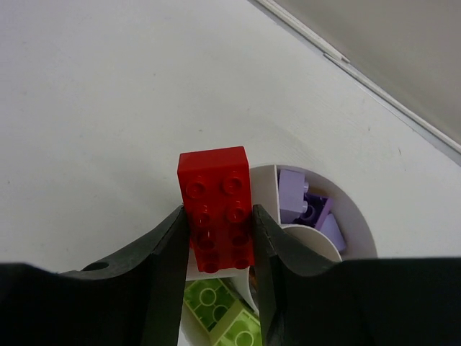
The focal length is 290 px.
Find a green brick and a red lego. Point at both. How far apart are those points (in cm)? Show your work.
Green brick: at (239, 327), depth ≈ 19.0 cm
Red lego: at (213, 176), depth ≈ 13.1 cm
Offset in the image plane ≈ 10.2 cm
Depth offset = 19.0 - 13.1 = 5.9 cm
Straight-line distance = √(offset in the image plane² + depth offset²) = √(10.2² + 5.9²) = 11.8 cm
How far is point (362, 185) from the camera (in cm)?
31.6
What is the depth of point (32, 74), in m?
0.276
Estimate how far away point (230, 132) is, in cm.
30.0
